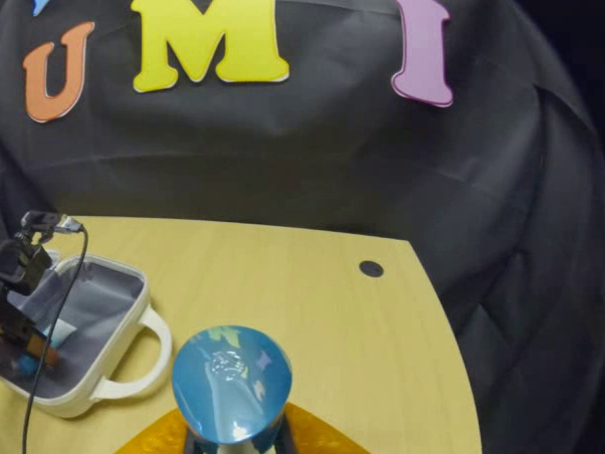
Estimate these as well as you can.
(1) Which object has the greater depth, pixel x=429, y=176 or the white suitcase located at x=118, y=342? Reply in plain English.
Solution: Pixel x=429, y=176 is farther.
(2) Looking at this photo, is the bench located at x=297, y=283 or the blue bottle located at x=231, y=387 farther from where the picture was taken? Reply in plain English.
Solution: The bench, I'd say.
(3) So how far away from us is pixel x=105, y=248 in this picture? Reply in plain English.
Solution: The camera is 63 centimetres from pixel x=105, y=248.
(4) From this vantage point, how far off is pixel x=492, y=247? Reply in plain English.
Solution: 84 centimetres, roughly.
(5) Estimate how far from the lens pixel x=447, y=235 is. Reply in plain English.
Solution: It's about 82 centimetres away.
